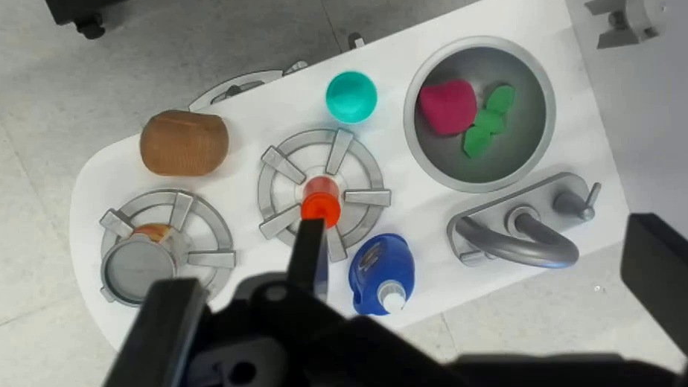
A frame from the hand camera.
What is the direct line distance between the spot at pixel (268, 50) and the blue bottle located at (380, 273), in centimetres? Roughly 61.8 cm.
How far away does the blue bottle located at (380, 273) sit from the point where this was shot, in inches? Roughly 19.6 in.
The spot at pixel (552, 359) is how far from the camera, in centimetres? Roughly 9.6 cm.
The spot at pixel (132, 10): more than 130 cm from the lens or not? No.
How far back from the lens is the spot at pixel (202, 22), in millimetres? Roughly 976 mm.
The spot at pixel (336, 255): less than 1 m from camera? Yes.
